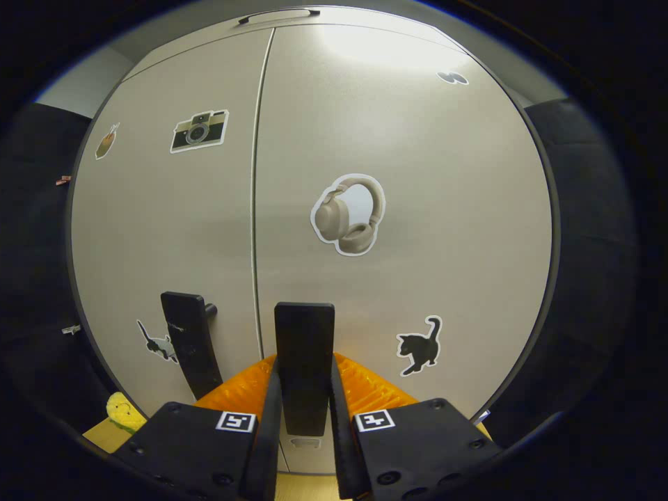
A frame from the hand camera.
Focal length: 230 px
How far back from the lens is the point at (336, 124)?
(a) 202 mm
(b) 45 mm
(c) 75 mm
(d) 123 mm
d
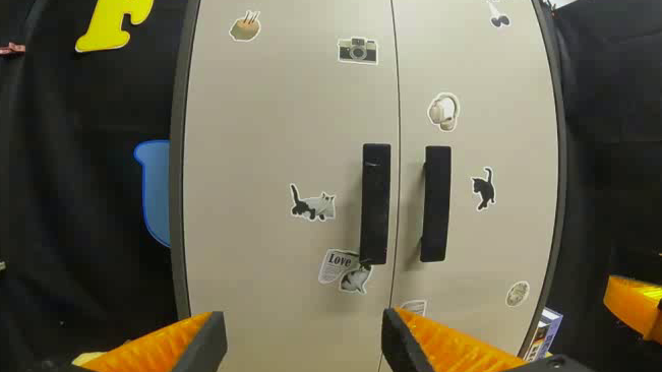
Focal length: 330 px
How far back from the lens is the point at (350, 86)?
(a) 1286 mm
(b) 356 mm
(c) 677 mm
(d) 187 mm
b
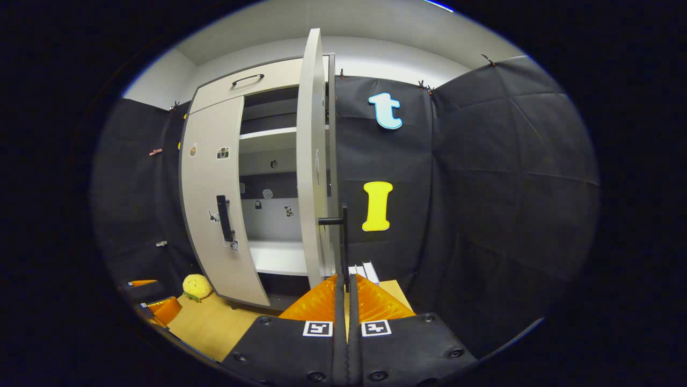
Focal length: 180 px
How far back from the lens is the point at (327, 302)?
(a) 89 mm
(b) 132 mm
a
